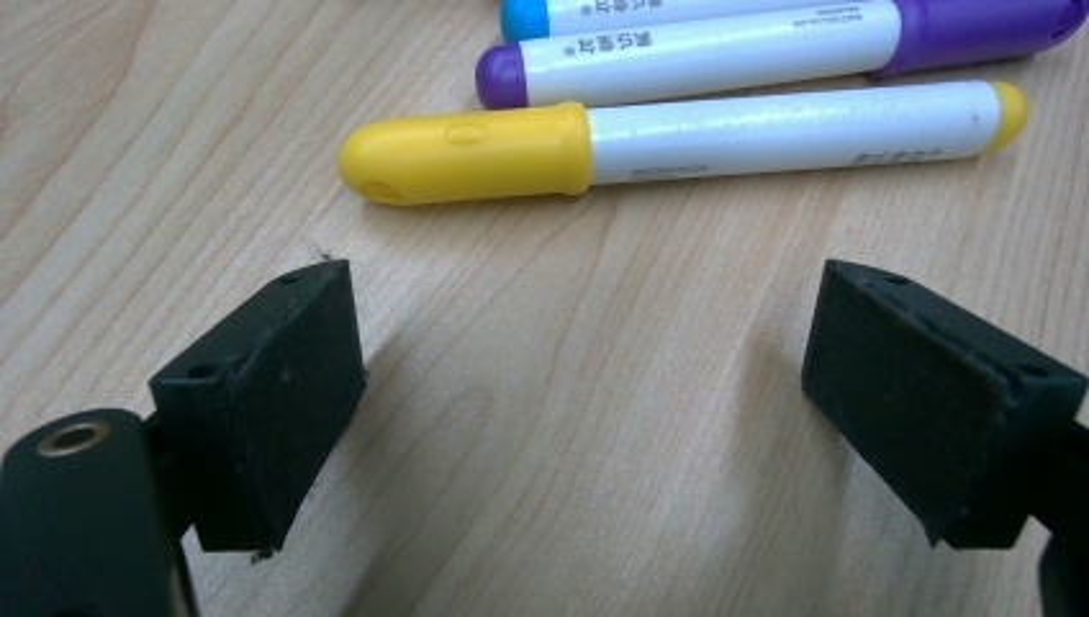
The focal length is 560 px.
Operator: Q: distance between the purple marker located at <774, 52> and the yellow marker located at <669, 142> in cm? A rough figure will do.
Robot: 3 cm
